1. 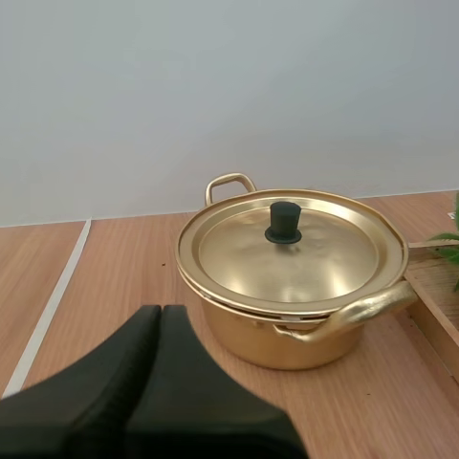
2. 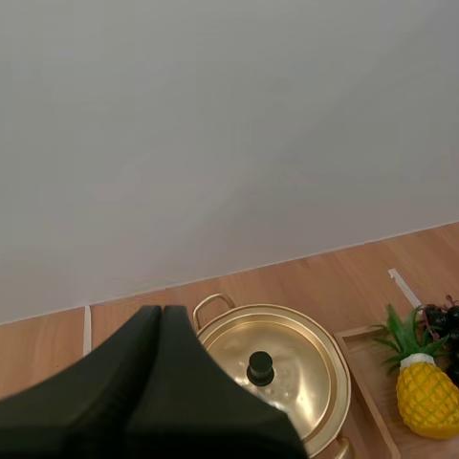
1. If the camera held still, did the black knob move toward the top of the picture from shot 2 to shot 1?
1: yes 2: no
1
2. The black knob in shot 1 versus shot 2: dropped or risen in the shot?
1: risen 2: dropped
1
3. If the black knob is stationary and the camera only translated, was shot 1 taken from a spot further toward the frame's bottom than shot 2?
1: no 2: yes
2
